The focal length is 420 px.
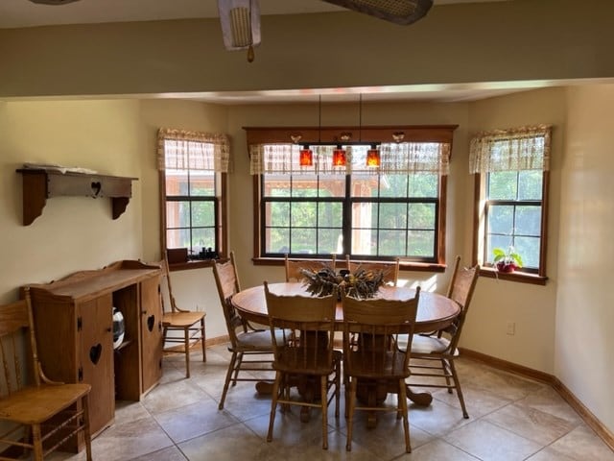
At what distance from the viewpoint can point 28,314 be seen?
240 centimetres

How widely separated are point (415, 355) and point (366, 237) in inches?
67.1

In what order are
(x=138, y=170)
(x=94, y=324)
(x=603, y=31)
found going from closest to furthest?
(x=603, y=31) < (x=94, y=324) < (x=138, y=170)

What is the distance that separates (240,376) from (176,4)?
111 inches

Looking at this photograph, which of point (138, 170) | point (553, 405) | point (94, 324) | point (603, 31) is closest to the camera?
point (603, 31)

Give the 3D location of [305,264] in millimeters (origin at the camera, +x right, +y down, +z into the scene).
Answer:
(-13, 303, 3752)

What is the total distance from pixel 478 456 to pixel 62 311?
8.33ft

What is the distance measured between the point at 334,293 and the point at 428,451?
3.64 ft

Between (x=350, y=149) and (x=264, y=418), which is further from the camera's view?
(x=350, y=149)

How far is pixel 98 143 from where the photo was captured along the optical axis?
3.23m

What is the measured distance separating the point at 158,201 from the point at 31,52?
1.71 m

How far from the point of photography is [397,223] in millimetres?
4289

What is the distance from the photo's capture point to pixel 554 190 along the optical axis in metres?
3.42

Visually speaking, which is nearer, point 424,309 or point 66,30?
point 66,30

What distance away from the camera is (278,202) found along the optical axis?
4.41 meters

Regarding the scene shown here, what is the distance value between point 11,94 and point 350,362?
2496 millimetres

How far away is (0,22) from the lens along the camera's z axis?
7.52ft

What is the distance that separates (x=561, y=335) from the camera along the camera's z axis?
3330 mm

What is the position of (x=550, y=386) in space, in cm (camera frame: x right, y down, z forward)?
(197, 126, 341)

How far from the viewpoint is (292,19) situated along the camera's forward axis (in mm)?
2209

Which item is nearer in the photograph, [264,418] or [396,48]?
[396,48]

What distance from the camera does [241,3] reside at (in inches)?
56.4

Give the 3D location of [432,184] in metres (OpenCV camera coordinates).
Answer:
(1.24, -0.45, 4.18)
